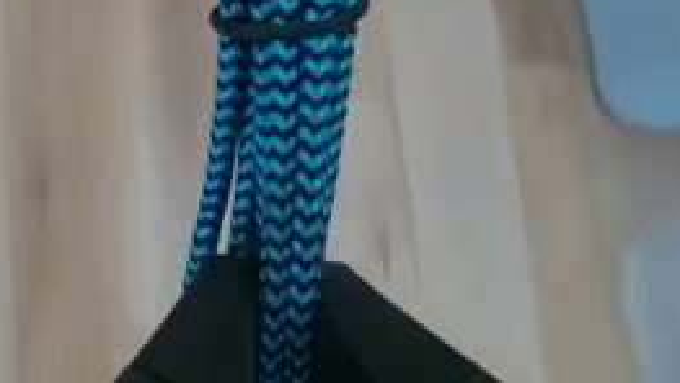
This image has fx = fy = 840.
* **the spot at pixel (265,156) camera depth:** 0.09 meters
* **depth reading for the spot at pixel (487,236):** 0.30 meters
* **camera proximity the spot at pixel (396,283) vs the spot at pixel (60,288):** the spot at pixel (60,288)
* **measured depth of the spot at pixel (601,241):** 0.32 meters
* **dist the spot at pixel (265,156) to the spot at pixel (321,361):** 0.02 meters
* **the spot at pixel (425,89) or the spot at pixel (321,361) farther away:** the spot at pixel (425,89)
